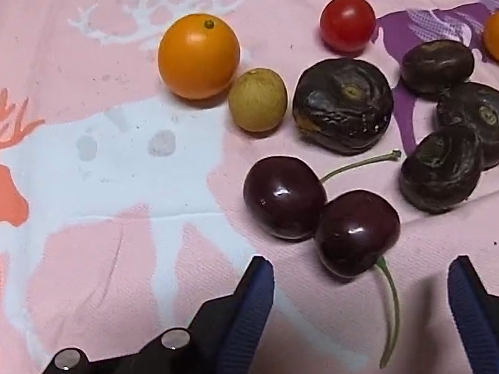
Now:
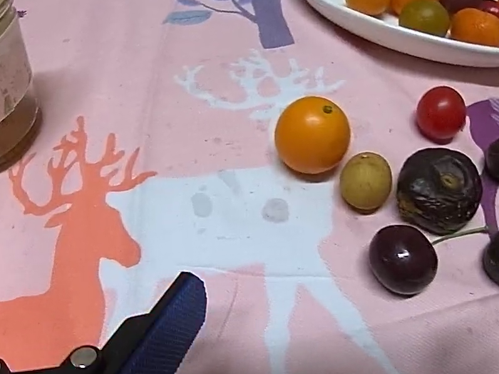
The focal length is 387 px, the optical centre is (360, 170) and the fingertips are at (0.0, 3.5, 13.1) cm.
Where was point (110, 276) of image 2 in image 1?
[3, 239]
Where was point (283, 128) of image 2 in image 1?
[164, 52]
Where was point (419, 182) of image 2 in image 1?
[315, 95]
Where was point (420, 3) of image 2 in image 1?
out of view
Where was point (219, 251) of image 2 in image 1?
[103, 195]
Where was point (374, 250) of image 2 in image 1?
[248, 188]
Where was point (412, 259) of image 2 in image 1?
[292, 197]
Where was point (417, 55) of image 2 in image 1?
out of view
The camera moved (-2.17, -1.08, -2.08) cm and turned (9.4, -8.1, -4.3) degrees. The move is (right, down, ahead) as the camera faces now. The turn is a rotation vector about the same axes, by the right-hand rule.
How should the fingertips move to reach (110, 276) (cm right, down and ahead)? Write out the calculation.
In image 1: (3, 239)
Lens distortion: too large to triangulate
Estimated depth ≈ 13.8 cm
Right of the camera ≈ -10.9 cm
Down from the camera ≈ 4.6 cm
Offset = (right, down, depth) - fingertips = (-10.9, 4.6, 13.8) - (0.0, 3.5, 13.1) = (-10.9, 1.1, 0.7) cm
Between the fingers? no
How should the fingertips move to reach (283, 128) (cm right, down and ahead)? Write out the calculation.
In image 1: (164, 52)
Lens distortion: too large to triangulate
Estimated depth ≈ 17.7 cm
Right of the camera = (x - centre x) × depth / focal length = (283 - 360) × 17.7 / 387 = -3.5 cm
Down from the camera = (y - centre y) × depth / focal length = (128 - 170) × 17.7 / 387 = -1.9 cm
Offset = (right, down, depth) - fingertips = (-3.5, -1.9, 17.7) - (0.0, 3.5, 13.1) = (-3.5, -5.4, 4.6) cm
Between the fingers? no
